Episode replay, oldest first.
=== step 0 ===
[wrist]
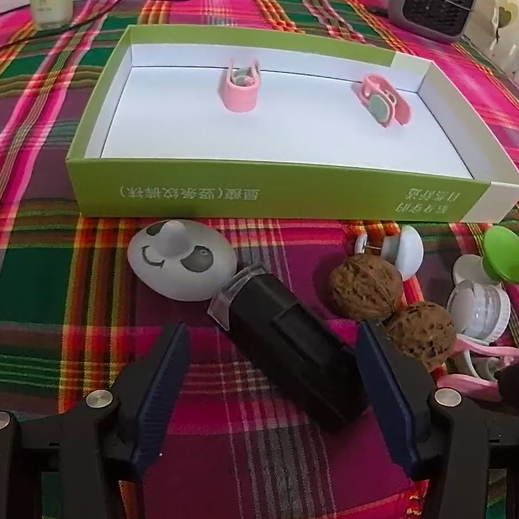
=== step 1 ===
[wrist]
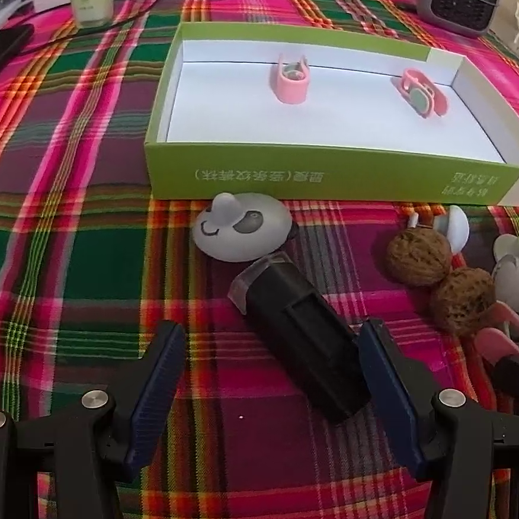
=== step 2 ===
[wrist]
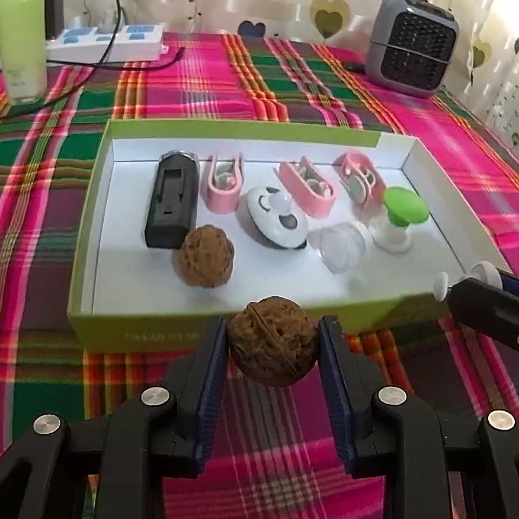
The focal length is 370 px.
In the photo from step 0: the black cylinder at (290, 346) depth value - 11.8 cm
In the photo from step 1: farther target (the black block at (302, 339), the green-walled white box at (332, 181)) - the green-walled white box
